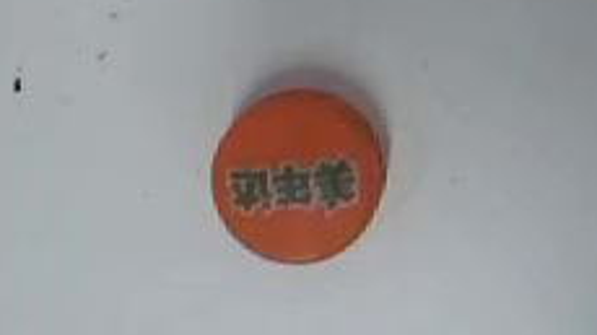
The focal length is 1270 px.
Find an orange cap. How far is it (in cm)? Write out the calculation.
Location: (299, 159)
Edges: (238, 238), (361, 115)
Size in the image = √((361 − 238)² + (238 − 115)²) = 174 px
True size ≈ 2.9 cm
Depth = focal length × true size ÷ size in the image = 1270 × 2.9 ÷ 174 = 21.2 cm
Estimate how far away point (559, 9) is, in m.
0.213
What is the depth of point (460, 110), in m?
0.218
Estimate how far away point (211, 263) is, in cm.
23.0
